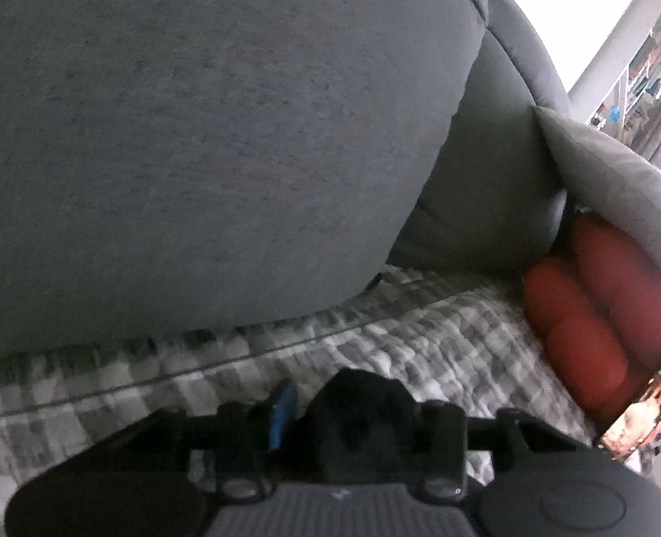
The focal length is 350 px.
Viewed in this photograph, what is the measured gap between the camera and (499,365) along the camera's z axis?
0.263 meters

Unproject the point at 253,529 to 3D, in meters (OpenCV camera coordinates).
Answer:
(-0.014, 0.044, 0.045)

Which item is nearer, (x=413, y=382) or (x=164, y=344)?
(x=164, y=344)

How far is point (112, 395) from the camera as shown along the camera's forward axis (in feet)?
0.360

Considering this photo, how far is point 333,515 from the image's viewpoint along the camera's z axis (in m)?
0.050

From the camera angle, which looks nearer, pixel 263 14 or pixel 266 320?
pixel 263 14

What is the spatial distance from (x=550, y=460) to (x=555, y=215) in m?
0.526

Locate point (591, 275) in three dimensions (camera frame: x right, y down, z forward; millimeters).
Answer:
(363, -1, 381)

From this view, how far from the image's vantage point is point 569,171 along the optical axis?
384 millimetres

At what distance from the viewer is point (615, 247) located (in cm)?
34.8

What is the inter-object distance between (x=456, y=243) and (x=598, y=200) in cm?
23.9

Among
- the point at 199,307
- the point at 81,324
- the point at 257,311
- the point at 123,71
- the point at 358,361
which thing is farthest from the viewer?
the point at 358,361

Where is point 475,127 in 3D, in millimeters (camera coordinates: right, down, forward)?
(137, -139, 293)

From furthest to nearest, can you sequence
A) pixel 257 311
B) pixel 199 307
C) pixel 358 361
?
pixel 358 361, pixel 257 311, pixel 199 307

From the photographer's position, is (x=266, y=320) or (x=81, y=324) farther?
(x=266, y=320)

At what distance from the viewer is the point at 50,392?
0.308ft

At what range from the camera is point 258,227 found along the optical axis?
0.422ft

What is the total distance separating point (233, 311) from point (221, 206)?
5.5 cm

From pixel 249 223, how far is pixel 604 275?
0.458 meters

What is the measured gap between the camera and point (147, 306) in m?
0.118

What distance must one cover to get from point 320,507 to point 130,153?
0.334ft

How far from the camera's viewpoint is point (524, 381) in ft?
0.836

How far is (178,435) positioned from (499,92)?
38.4cm
